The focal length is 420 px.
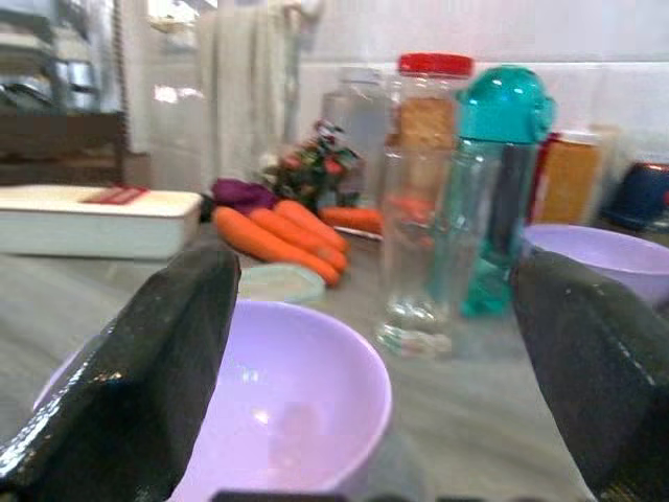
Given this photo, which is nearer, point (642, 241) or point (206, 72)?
point (642, 241)

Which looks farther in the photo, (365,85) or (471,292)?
(365,85)

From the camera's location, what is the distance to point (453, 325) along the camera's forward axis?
1.046ft

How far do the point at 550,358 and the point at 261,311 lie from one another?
7.15 inches

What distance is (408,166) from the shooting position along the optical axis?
0.930 feet

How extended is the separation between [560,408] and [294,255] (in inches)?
15.06

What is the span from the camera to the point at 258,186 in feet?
2.248

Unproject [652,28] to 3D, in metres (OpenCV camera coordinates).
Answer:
(0.381, -0.262, 0.513)

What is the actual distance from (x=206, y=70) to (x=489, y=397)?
925 millimetres

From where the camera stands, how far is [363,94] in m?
0.695

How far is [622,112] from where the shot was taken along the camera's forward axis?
0.540 meters

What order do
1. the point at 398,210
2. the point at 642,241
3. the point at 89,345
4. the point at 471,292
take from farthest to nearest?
1. the point at 642,241
2. the point at 471,292
3. the point at 398,210
4. the point at 89,345

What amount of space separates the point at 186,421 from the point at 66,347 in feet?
0.931

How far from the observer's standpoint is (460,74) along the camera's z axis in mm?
577

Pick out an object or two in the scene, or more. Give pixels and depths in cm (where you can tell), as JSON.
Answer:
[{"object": "lilac bowl", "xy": [294, 409], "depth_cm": 22.1}, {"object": "clear glass", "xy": [418, 263]}]

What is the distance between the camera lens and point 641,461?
2.37 inches

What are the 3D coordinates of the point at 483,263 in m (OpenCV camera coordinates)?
(0.127, 0.014, 0.366)

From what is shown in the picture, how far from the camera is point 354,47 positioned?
2.539 ft
